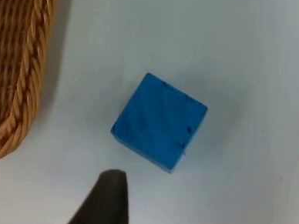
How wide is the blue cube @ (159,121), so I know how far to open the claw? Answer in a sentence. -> The real width of the blue cube @ (159,121) is roughly 0.050 m.
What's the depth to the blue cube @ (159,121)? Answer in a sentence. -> The blue cube @ (159,121) lies at roughly 0.318 m from the camera.
